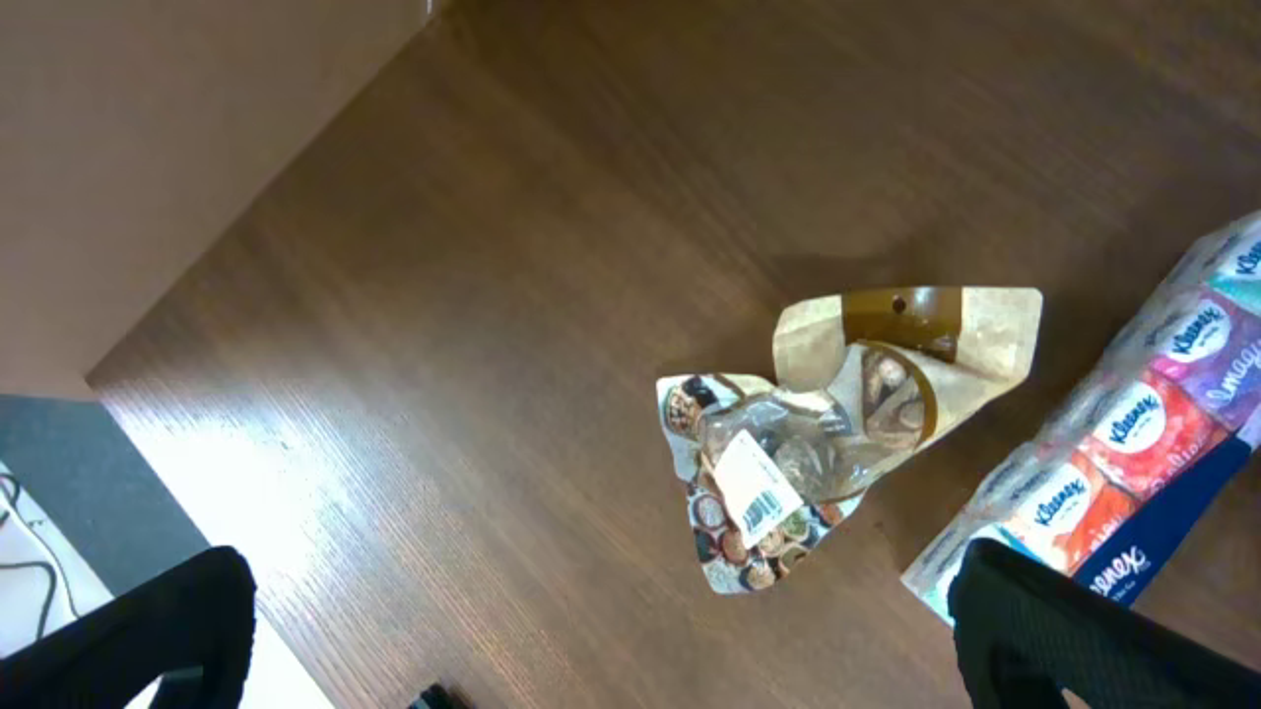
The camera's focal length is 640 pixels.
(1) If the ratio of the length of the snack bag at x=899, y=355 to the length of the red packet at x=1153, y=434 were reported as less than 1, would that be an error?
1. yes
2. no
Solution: 1. yes
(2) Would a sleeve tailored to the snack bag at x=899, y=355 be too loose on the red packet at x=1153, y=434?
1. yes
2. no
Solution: 1. yes
